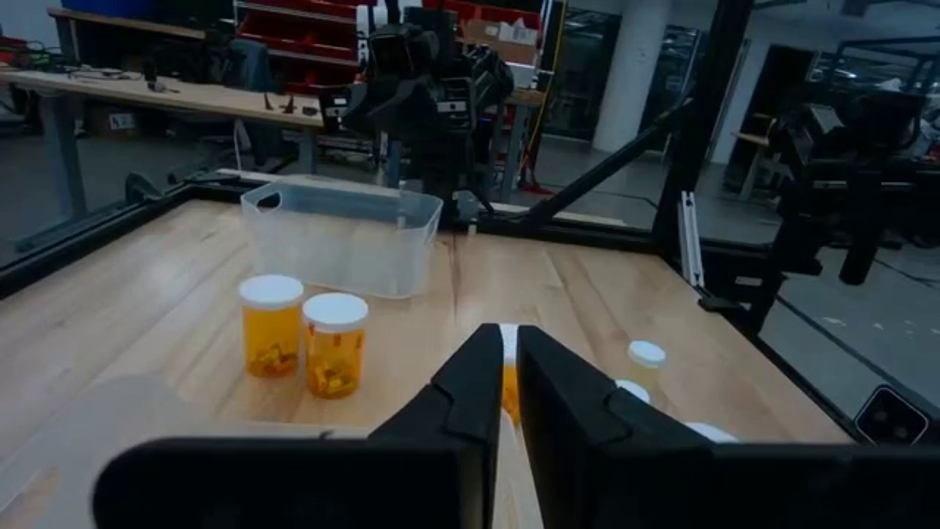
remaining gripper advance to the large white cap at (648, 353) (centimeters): 22.0
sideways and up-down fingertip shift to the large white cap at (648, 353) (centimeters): right by 12.1, down by 12.7
